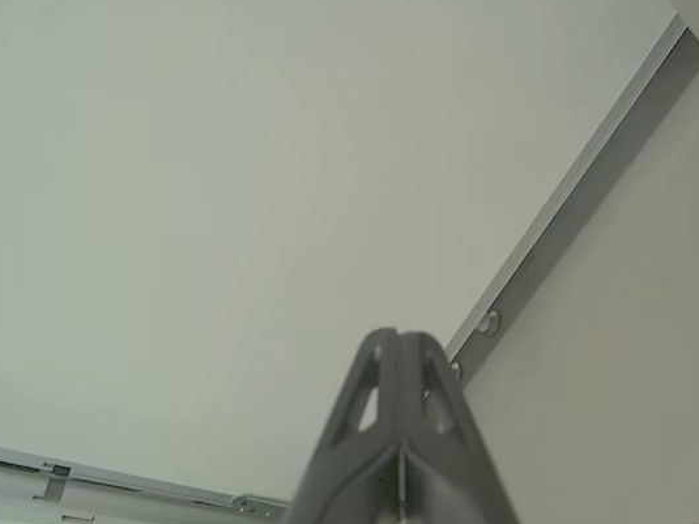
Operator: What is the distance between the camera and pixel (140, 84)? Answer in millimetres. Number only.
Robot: 633
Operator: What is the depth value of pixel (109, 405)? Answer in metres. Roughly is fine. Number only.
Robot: 0.83
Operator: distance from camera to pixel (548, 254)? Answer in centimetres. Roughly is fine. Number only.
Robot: 84
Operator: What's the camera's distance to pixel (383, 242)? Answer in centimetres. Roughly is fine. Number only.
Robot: 75
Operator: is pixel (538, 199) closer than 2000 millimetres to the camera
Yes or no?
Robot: Yes
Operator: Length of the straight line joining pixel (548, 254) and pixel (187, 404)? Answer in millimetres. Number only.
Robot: 517
